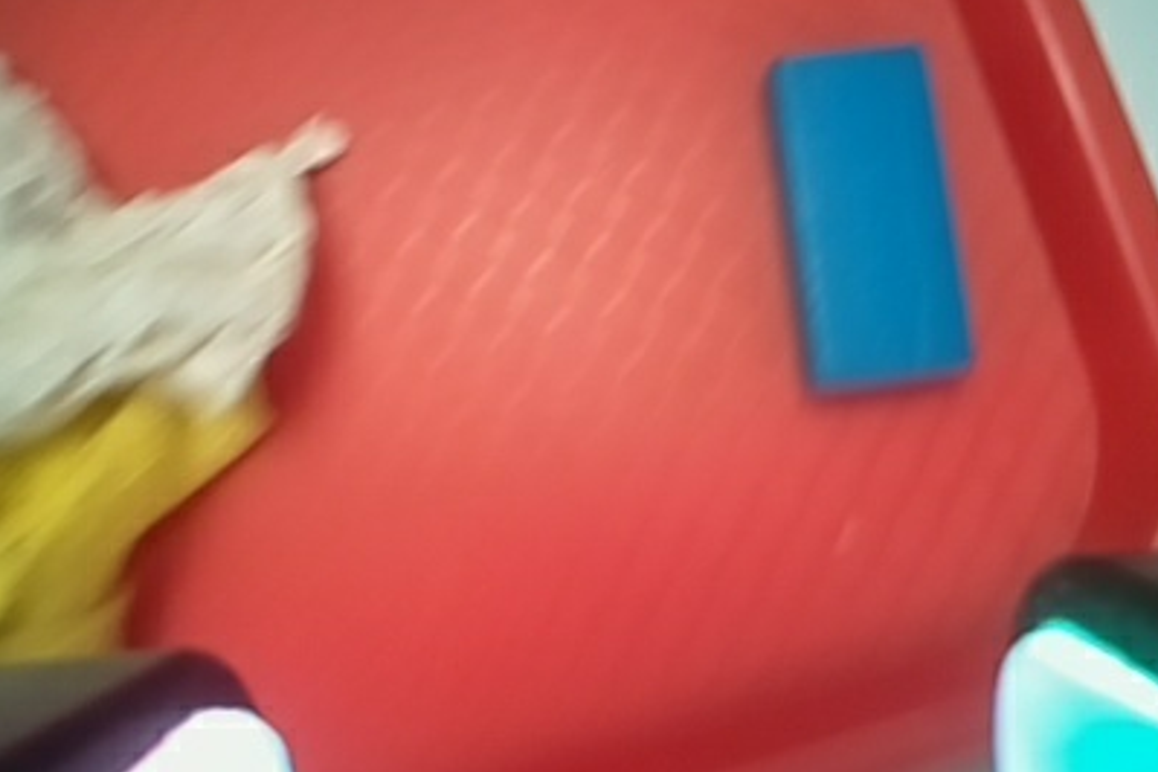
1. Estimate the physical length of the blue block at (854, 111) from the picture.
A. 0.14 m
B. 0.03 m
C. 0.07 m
C
